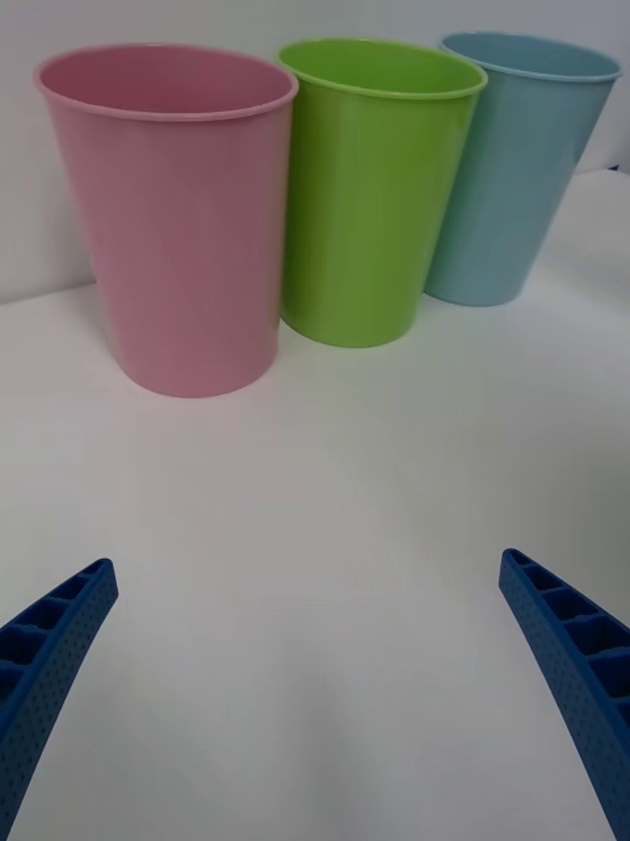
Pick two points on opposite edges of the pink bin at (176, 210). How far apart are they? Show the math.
True size ≈ 25.7 cm
Edge pixels: (142, 386), (169, 45)
Size in the image = √((169 - 142)² + (386 - 45)²) = 342 px
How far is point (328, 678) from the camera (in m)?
0.269
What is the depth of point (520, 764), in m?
0.247
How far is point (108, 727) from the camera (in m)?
0.244
